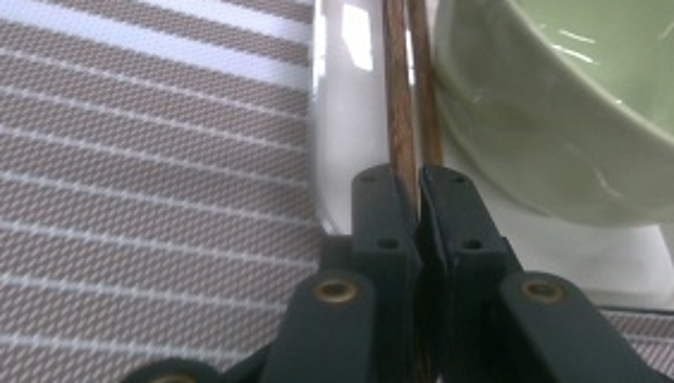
Tell me the distance between the bowl @ <617, 70> and the chopsticks @ <395, 34>. Approximately 110 millimetres.
Tell me the distance between the point at <108, 341> and the point at <536, 5>. Approximately 179 millimetres.
Tell me the distance between the point at <103, 353> and the point at <135, 242>. Approximately 27 millimetres.
Tell me the distance between the point at <579, 46> and the point at <92, 168>. Approximately 179 millimetres.
What is the distance between the camera and the chopsticks @ <395, 34>? The depth is 140 millimetres.
what is distance of the point at <103, 353> to the camera It's 115 millimetres away.
Is the point at <92, 168> in excess of 200 millimetres from the lens? no
